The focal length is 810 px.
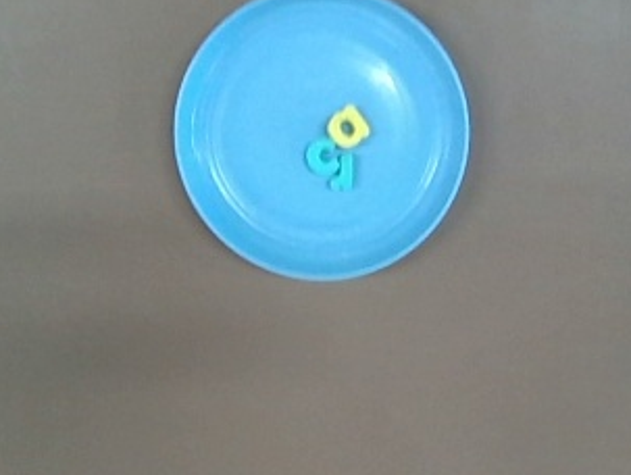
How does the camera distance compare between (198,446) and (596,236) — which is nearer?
(596,236)

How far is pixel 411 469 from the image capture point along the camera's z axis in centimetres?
60.8

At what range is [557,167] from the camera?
560 millimetres

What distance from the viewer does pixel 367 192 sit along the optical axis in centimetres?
56.1

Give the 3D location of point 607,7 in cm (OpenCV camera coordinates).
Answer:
(19.9, -15.7, 53.8)

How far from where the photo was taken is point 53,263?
1.929 feet

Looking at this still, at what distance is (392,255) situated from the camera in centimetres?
55.5

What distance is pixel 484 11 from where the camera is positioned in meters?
0.542

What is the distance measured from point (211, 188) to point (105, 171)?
8.0 centimetres

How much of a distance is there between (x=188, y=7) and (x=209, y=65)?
0.048 metres

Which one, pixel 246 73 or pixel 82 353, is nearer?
pixel 246 73

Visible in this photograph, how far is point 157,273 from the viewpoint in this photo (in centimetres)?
58.7

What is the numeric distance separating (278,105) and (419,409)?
244 millimetres

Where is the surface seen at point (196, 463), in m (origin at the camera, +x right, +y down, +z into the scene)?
(-0.089, 0.169, 0.614)

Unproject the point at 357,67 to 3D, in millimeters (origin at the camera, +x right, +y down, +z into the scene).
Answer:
(28, -116, 545)

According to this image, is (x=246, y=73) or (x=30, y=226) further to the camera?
(x=30, y=226)

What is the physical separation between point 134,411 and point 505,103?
0.350 meters

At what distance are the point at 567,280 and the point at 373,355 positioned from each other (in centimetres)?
14.9

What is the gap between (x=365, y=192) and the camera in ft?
1.841

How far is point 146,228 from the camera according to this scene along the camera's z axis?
1.904 feet

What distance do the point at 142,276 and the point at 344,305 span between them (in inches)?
5.80
